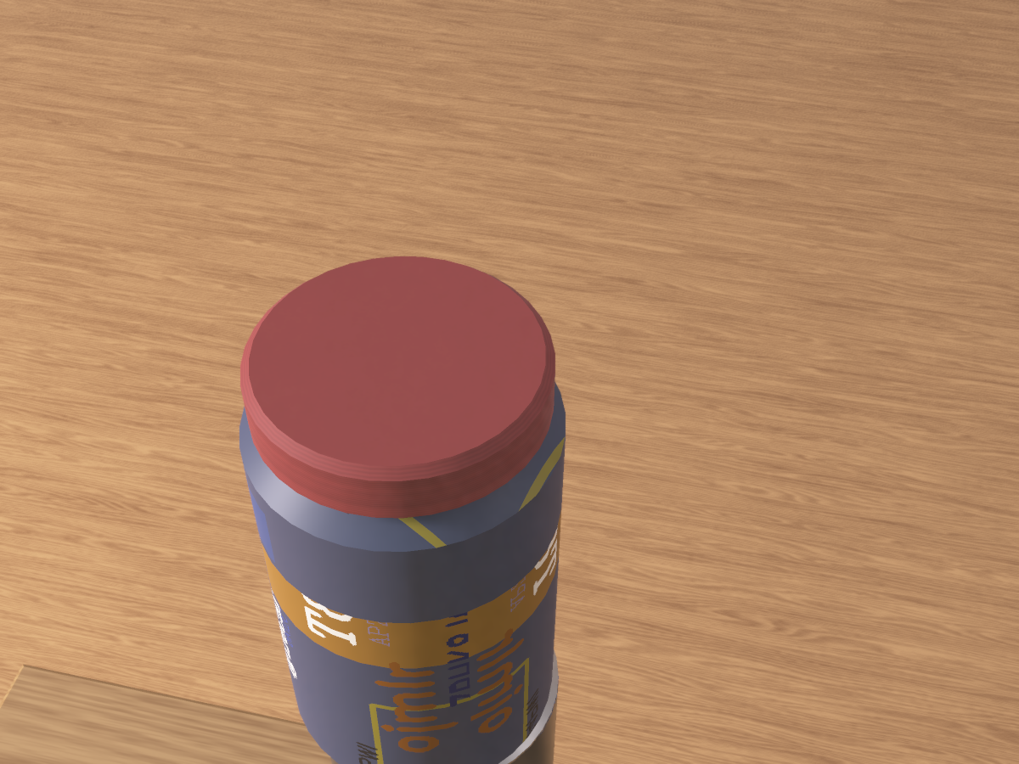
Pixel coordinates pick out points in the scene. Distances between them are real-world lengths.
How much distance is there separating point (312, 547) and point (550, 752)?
0.464 ft

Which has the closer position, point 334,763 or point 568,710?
point 334,763

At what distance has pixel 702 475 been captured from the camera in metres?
1.507

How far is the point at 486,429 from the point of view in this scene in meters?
0.242

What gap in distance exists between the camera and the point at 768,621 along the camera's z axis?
1.367 meters

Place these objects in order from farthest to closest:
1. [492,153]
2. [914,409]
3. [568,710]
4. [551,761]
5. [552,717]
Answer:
[492,153]
[914,409]
[568,710]
[551,761]
[552,717]

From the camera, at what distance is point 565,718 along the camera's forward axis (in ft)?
4.221

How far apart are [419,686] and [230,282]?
1.515m

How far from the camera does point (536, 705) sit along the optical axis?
0.322m

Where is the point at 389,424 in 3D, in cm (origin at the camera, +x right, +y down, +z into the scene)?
(-2.3, 0.8, 24.2)

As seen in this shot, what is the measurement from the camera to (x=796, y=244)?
5.907 ft

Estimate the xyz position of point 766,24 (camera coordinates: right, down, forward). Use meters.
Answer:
(0.445, -0.619, 2.210)

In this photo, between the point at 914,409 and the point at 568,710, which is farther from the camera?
the point at 914,409

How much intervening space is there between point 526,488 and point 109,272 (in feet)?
5.267

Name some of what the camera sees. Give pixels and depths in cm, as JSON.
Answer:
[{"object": "jar", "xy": [408, 506], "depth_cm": 24.1}]

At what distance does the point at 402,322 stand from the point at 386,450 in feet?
0.114

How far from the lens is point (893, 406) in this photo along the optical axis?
1.586m

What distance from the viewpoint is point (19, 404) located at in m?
1.581
